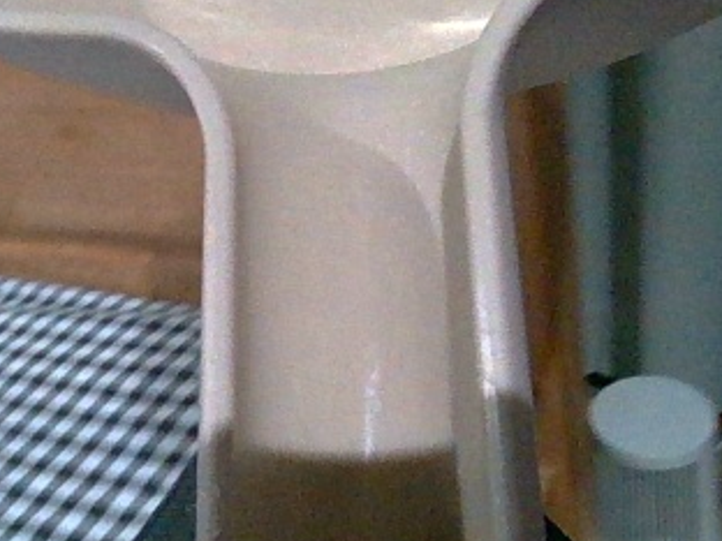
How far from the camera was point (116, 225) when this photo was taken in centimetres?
80.4

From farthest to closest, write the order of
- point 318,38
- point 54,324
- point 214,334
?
point 54,324 > point 318,38 > point 214,334

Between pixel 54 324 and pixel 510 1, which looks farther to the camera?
pixel 54 324

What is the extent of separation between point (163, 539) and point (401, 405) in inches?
1.06

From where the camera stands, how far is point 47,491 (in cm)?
55.3

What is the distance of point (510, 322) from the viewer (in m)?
0.08

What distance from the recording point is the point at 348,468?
0.09 metres

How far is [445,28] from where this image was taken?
0.17 meters

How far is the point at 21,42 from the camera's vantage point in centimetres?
10.5

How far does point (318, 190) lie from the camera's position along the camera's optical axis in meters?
0.11

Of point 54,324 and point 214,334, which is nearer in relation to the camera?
point 214,334

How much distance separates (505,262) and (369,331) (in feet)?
0.07

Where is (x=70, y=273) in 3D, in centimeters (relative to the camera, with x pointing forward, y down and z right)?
(82.4, 0.3, -26.6)

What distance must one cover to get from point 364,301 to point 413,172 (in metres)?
0.02

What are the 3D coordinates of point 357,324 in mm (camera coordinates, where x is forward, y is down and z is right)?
(99, 6, -1)

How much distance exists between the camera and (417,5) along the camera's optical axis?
0.555 ft

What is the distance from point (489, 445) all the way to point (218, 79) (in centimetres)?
5.2

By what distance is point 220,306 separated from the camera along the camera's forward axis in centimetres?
8.8

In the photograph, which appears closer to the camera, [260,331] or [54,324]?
[260,331]

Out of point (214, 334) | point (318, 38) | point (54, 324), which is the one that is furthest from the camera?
point (54, 324)

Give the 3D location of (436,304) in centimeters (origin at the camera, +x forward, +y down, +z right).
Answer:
(9.8, 0.4, 0.8)

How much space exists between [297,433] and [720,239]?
0.87 metres
